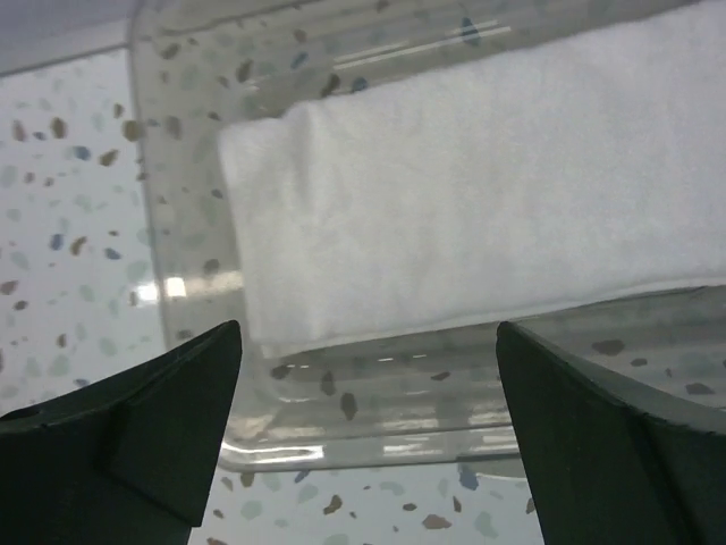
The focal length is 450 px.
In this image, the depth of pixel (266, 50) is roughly 34.9 cm.
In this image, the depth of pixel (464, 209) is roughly 30.4 cm.
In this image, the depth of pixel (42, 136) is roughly 38.8 cm.
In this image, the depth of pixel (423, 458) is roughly 33.8 cm.
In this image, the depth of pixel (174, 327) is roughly 37.1 cm.
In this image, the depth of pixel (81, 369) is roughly 38.7 cm.
